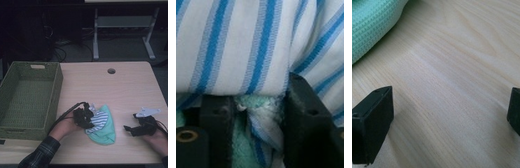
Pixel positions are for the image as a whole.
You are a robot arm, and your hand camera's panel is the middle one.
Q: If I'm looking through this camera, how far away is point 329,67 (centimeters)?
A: 9.2 cm
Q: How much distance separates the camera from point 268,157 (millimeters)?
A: 93 mm
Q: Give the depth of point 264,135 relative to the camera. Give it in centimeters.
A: 9.0 cm
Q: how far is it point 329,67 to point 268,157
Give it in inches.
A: 1.4 in
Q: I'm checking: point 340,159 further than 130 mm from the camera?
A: no
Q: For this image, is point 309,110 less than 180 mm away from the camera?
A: yes
